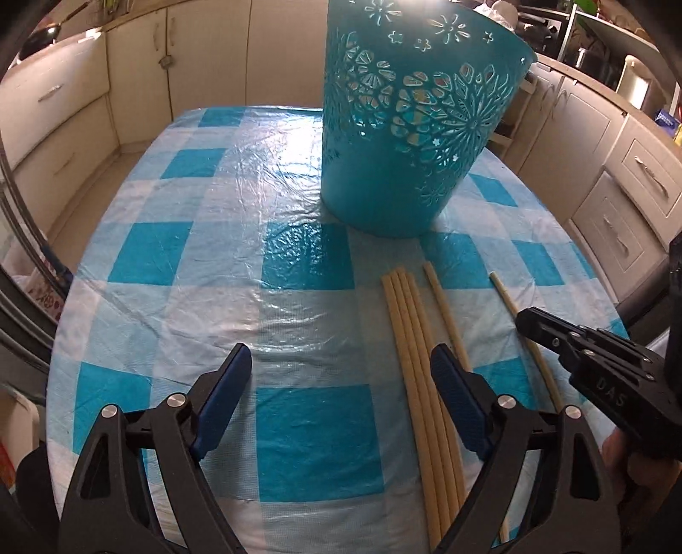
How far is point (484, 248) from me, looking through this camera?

The depth is 20.2 cm.

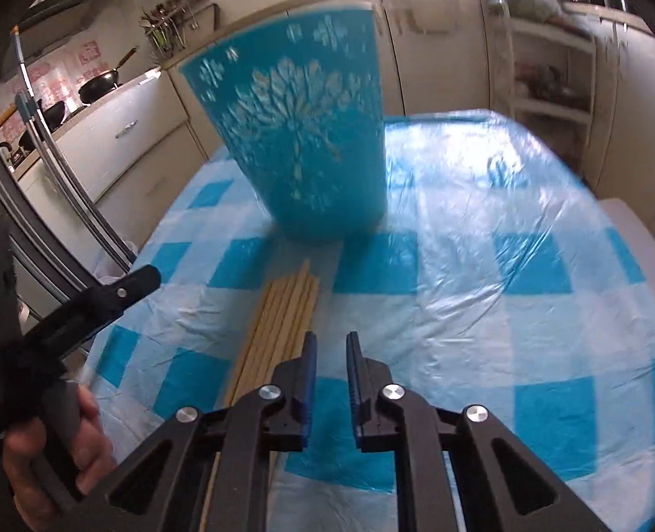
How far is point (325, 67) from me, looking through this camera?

The depth is 10.8 cm.

